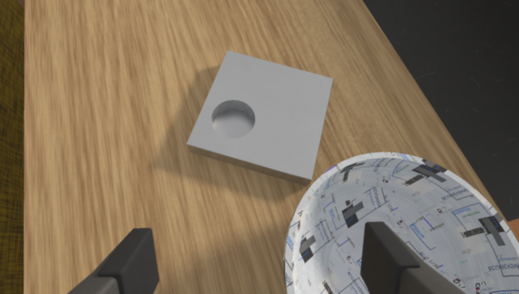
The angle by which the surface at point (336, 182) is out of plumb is 22°.
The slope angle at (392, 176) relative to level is 69°.
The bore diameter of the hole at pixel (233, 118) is 4 centimeters.
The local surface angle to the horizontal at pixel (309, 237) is 47°.
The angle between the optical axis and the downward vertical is 24°.
